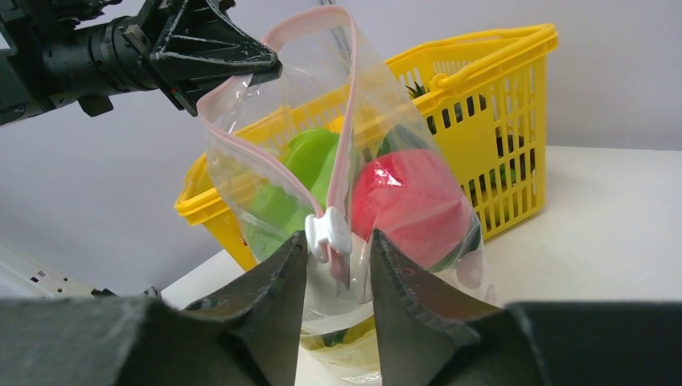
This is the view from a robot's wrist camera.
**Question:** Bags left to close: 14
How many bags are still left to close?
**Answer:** 14 bags

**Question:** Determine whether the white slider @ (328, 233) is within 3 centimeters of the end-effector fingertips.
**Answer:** yes

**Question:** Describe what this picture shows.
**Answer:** A black gripper at the upper left holds the rim of a clear bag with pink edging and green and red items inside, while two dark fingers reach up to its white slider in front of a yellow plastic basket.

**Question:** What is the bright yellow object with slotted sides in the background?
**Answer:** It is a plastic basket.

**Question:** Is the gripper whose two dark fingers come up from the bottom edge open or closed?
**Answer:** It is partly open, with a gap between its fingertips.

